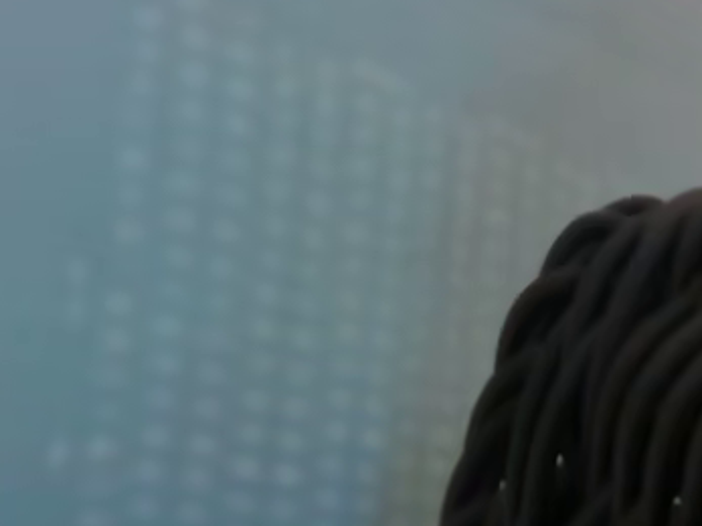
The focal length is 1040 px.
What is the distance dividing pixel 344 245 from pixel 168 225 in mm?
35

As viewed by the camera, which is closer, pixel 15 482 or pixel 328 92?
pixel 15 482

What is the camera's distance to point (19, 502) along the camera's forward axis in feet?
0.431

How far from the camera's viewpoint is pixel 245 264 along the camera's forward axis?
157mm

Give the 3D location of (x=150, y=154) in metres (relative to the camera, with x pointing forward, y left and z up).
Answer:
(0.145, 0.028, 0.015)

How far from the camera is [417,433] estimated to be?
18.5 cm

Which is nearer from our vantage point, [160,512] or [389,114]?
[160,512]

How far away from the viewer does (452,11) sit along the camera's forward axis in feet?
0.618

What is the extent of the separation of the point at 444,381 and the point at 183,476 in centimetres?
5.8

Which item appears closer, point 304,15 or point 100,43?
point 100,43

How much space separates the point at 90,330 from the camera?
0.453 feet

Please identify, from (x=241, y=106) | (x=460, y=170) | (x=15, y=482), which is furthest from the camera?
(x=460, y=170)

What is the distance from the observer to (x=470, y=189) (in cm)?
19.3

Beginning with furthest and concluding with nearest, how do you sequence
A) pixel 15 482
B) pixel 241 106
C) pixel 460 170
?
pixel 460 170
pixel 241 106
pixel 15 482

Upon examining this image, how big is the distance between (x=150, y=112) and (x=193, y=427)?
46 mm

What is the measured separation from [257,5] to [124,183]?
1.42 inches

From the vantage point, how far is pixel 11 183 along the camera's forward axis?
0.130m

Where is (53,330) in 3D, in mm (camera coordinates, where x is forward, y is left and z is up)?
(134, 39, -9)

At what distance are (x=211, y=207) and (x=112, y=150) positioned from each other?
0.018 m

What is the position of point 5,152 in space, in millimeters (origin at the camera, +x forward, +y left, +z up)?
(129, 43, 14)

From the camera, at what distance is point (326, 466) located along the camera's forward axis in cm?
17.1

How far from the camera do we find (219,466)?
0.508 feet

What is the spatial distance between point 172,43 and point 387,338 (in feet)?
0.207
